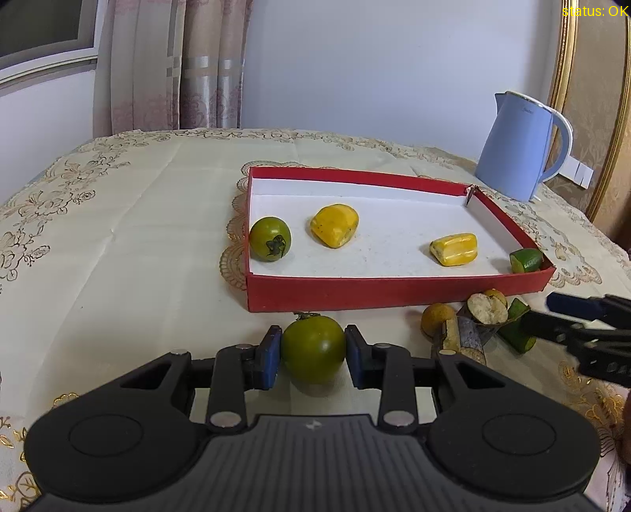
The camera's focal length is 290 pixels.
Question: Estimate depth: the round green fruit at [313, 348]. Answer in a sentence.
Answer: The round green fruit at [313, 348] sits about 13.1cm away.

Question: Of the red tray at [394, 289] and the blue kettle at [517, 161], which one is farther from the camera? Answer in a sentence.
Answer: I think the blue kettle.

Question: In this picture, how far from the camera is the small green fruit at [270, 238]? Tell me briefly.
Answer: Roughly 22.3cm.

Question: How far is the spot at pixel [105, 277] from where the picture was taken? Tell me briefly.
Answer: 19.7cm, roughly.

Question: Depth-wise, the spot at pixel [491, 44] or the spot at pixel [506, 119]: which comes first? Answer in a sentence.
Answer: It's the spot at pixel [506, 119].

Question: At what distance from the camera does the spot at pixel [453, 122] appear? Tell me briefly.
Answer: Around 101.9cm.

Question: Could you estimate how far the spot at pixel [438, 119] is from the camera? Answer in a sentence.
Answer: Its depth is about 103.1cm.

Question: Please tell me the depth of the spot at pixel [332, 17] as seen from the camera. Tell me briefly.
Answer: About 89.7cm from the camera.

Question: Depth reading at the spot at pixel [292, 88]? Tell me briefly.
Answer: About 111.0cm.

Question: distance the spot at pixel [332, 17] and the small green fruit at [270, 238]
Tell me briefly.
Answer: Around 120.1cm, point to point.

